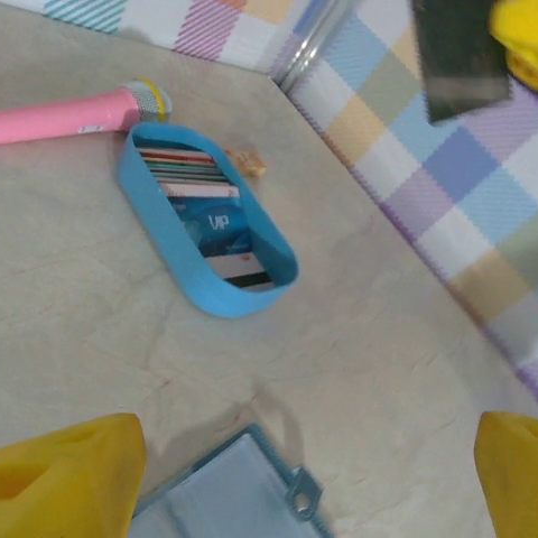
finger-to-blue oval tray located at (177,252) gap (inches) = 10.4
